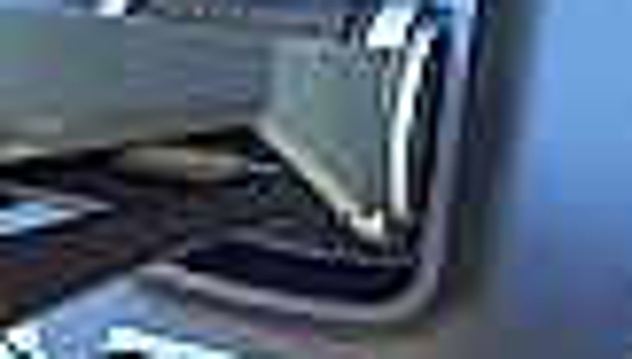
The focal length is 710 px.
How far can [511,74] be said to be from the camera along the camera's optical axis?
0.377 m

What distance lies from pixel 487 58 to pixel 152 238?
0.234 metres

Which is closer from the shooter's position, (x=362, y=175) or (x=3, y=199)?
(x=3, y=199)

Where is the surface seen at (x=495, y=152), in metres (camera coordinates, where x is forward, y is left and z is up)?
(0.378, -0.097, 0.015)

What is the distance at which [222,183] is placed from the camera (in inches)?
10.45

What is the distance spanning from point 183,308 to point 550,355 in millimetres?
235

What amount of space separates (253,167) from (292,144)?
0.067ft

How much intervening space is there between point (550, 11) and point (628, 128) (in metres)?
0.074

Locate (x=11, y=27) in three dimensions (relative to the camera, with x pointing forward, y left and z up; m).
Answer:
(0.145, 0.061, 0.031)

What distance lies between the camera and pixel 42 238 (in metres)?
0.178

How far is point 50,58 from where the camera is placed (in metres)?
0.156

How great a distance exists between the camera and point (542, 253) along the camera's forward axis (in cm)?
37.1

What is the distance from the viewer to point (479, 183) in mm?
381

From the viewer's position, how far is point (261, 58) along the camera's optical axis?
242mm

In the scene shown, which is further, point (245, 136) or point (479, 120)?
point (479, 120)

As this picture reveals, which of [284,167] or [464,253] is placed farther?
[464,253]

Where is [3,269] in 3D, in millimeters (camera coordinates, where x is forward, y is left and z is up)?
(165, 72, -21)

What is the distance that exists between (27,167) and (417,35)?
18.9cm

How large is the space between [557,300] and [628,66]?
5.02 inches

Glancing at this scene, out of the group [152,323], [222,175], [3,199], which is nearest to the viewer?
[3,199]

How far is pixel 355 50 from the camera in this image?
29.8 cm

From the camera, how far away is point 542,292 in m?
0.371

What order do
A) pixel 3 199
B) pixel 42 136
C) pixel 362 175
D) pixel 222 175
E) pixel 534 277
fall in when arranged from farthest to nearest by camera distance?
pixel 534 277 → pixel 362 175 → pixel 222 175 → pixel 3 199 → pixel 42 136
